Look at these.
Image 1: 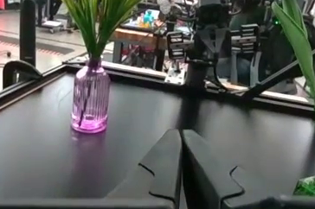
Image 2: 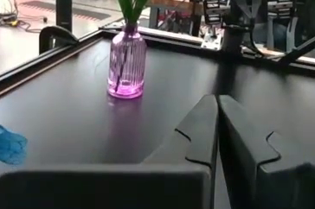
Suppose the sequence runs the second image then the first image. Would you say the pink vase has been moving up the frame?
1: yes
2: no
2: no
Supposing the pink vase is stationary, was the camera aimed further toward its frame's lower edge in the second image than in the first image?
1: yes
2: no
1: yes
